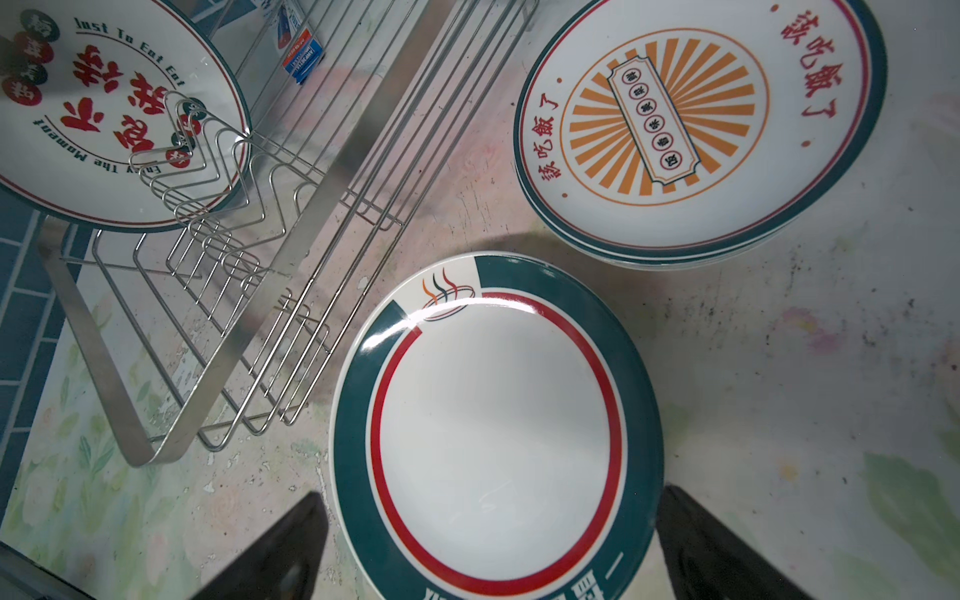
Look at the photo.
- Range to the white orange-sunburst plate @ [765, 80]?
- 0.185 metres.
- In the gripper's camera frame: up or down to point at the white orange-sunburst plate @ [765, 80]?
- Up.
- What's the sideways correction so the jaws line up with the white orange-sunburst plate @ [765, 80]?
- 0.154 metres right.
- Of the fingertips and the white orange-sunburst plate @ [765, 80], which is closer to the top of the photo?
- The white orange-sunburst plate @ [765, 80].
